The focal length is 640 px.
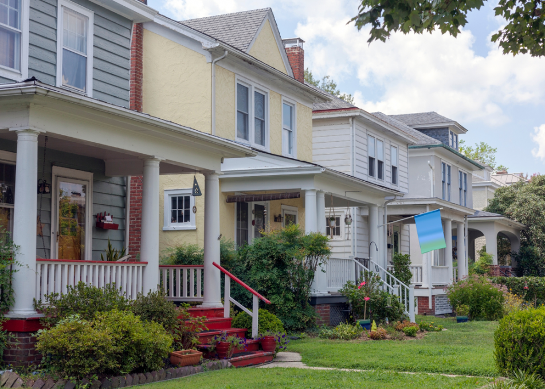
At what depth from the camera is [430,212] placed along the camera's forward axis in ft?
59.5

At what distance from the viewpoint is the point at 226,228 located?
16259 mm

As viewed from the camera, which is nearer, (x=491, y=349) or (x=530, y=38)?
(x=530, y=38)

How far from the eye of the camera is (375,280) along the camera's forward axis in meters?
16.7

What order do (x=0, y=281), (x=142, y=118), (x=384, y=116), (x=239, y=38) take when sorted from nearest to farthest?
1. (x=0, y=281)
2. (x=142, y=118)
3. (x=239, y=38)
4. (x=384, y=116)

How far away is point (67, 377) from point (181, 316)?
271 cm

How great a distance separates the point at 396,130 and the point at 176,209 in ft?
39.3

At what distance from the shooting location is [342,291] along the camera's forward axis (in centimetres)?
1640

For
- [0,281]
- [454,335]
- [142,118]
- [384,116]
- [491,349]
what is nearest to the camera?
[0,281]

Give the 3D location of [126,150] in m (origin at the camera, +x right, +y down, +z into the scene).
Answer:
(-2.32, -0.70, 10.16)

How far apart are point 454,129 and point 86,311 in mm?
27009

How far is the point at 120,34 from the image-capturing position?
13.6m

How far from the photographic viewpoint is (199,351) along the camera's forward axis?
33.7 ft

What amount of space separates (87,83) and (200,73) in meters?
3.73

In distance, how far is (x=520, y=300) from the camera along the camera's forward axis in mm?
21740

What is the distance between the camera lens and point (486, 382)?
8519 millimetres

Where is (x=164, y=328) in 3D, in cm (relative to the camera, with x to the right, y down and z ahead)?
(-165, 204, 972)

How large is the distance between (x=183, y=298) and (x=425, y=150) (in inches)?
714

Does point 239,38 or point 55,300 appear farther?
point 239,38

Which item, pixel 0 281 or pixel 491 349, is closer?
pixel 0 281

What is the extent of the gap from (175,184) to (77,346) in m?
8.37

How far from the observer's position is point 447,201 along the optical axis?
26317 millimetres

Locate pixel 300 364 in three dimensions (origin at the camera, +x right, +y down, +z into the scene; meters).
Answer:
(0.47, 2.84, 10.67)
